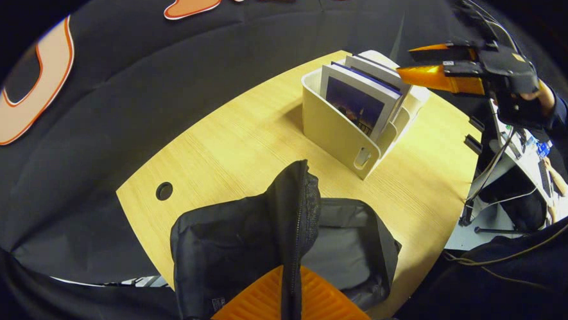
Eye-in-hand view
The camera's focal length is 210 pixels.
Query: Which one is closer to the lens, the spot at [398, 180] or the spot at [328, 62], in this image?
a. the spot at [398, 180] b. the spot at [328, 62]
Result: a
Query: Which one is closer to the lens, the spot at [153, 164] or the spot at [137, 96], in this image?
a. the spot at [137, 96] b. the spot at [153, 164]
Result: a
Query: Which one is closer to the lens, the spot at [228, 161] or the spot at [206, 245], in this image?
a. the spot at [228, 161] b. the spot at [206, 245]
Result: b
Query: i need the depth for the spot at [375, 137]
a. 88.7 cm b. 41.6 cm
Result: b
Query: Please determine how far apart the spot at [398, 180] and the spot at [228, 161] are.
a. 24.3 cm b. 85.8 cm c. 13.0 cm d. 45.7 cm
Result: d
